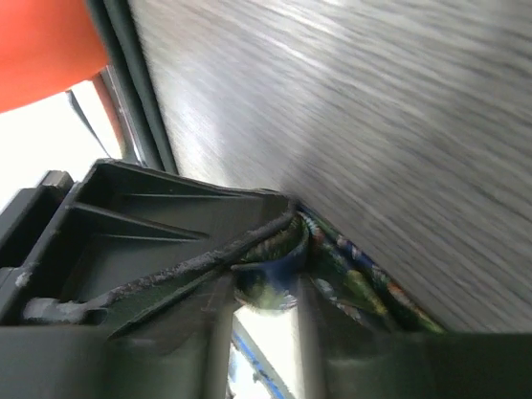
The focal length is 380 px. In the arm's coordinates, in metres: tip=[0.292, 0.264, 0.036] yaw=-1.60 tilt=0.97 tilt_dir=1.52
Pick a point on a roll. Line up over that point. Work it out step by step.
Roll: pixel (270, 267)
Going straight down, the gripper lands at: (314, 247)
Gap right in the image ~ 0.005 m, after correcting for the viewing angle (in raw pixels, the point is left of the landing spot)
Gap up in the image ~ 0.011 m, after correcting for the viewing angle (in raw pixels, the point is below the landing spot)
Image right, in the arm's axes = (cos(yaw), sin(yaw)) = (cos(-1.60), sin(-1.60)) = (-0.029, -1.000)
Image up, in the arm's axes = (-sin(yaw), cos(yaw)) = (1.000, -0.029)
Move = gap right * image right + gap up * image up = 0.005 * (-0.029, -1.000) + 0.011 * (1.000, -0.029) = (0.011, -0.005) m
Target = tip + move = (0.292, 0.264) + (0.011, -0.005) = (0.303, 0.259) m
Distance to move = sqrt(0.011**2 + (-0.005)**2) = 0.012 m
Lined up already (within 0.02 m)? 0.012 < 0.02, so yes
